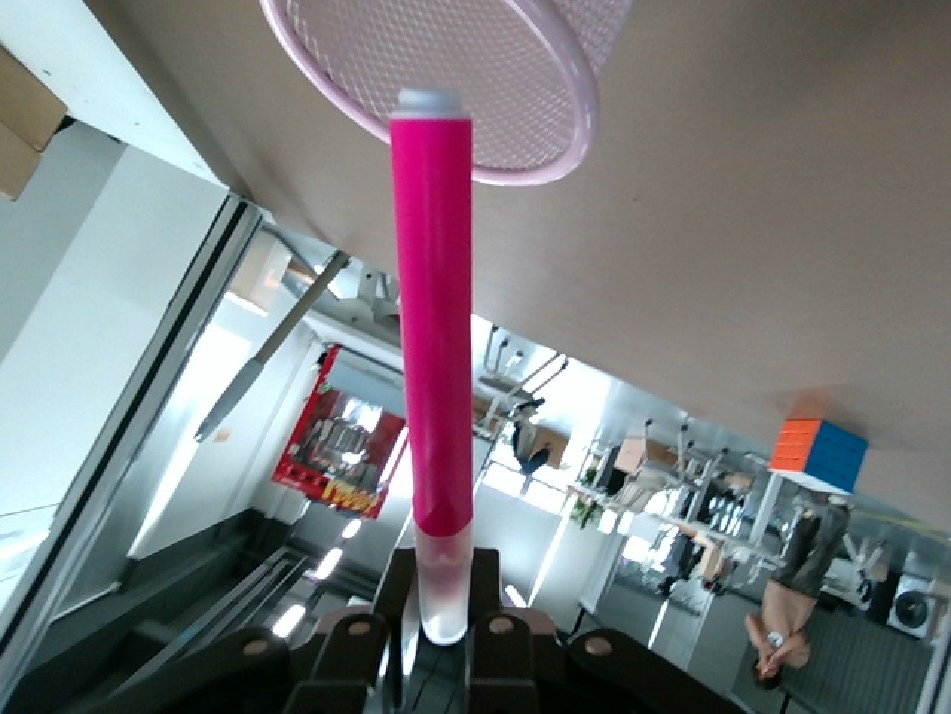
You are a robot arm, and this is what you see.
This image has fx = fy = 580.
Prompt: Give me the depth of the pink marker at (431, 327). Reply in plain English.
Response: Measured from the camera, the pink marker at (431, 327) is 10.3 centimetres away.

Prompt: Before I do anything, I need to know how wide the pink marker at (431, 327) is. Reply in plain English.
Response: To fit around the pink marker at (431, 327), the fingers should spread 1.3 centimetres.

